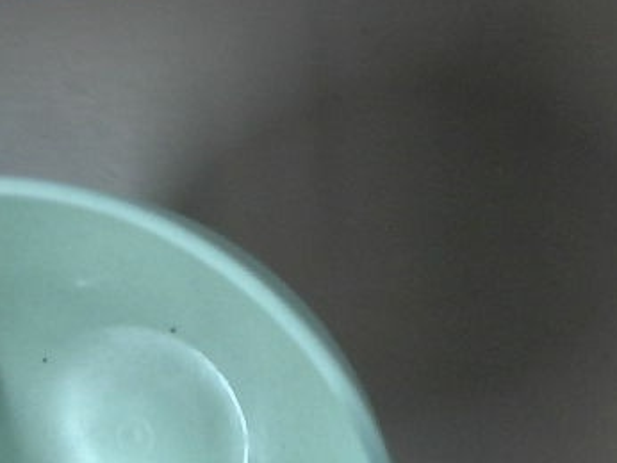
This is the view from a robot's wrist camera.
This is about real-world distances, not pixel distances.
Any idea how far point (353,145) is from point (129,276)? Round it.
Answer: ~7cm
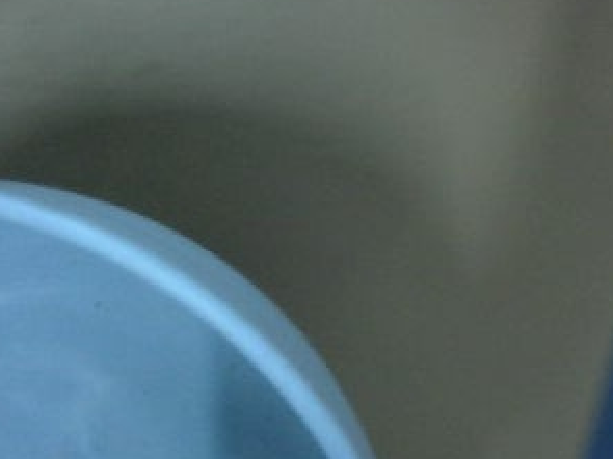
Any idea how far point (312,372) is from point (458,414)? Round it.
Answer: ~7cm
